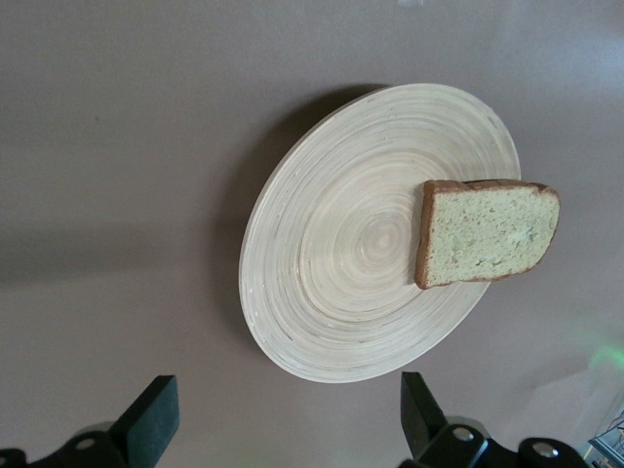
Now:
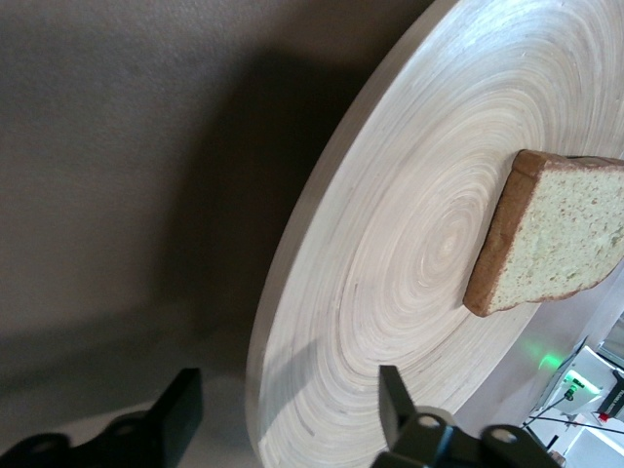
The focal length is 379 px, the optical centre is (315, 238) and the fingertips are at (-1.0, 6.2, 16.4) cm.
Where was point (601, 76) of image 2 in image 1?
[467, 134]
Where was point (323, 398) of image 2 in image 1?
[297, 321]
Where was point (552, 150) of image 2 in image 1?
[457, 178]
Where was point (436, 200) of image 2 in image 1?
[359, 215]
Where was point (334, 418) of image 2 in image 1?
[309, 336]
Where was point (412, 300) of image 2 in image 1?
[362, 275]
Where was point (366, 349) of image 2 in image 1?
[330, 301]
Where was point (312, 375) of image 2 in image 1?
[285, 305]
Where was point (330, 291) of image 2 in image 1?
[287, 262]
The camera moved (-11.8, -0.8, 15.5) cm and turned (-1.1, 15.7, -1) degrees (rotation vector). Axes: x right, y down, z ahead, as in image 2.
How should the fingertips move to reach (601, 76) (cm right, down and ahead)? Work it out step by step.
Same point in image 1: (467, 134)
Lens distortion: small
With the camera's turn undone = (467, 134) rotated by (1.1, -15.7, 1) degrees = (358, 135)
Disparity in x = 358 - 601 = -243 px
Pixels from centre = 358 - 315 = 43 px
Depth = (focal length * move right - pixels from centre * move ahead) / disparity = (379 * (-11.8) - 43 * 15.5) / (-243) = (-4472.2 - 666.5) / (-243) = -5138.7 / (-243) = 21.1 cm
Right of the camera ~ 16.1 cm
Down from the camera ~ -9.2 cm
Offset = (right, down, depth) - fingertips = (16.1, -9.2, 21.1) - (-1.0, 6.2, 16.4) = (17.1, -15.4, 4.7) cm
Between the fingers? no
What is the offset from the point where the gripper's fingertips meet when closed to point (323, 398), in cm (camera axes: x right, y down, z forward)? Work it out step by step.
Same point in image 1: (297, 321)
Lens distortion: small
With the camera's turn undone = (297, 321) rotated by (1.1, -15.7, 1) degrees = (188, 316)
Disparity in x = 188 - 323 = -135 px
Pixels from centre = 188 - 315 = -127 px
Depth = (focal length * move right - pixels from centre * move ahead) / disparity = (379 * (-11.8) - (-127) * 15.5) / (-135) = (-4472.2 - (-1968.5)) / (-135) = -2503.7 / (-135) = 18.5 cm
Right of the camera = (x - centre x) * depth / focal length = (323 - 315) * 18.5 / 379 = 0.4 cm
Down from the camera = (y - centre y) * depth / focal length = (398 - 238) * 18.5 / 379 = 7.8 cm
Offset = (right, down, depth) - fingertips = (0.4, 7.8, 18.5) - (-1.0, 6.2, 16.4) = (1.4, 1.6, 2.1) cm
Between the fingers? no
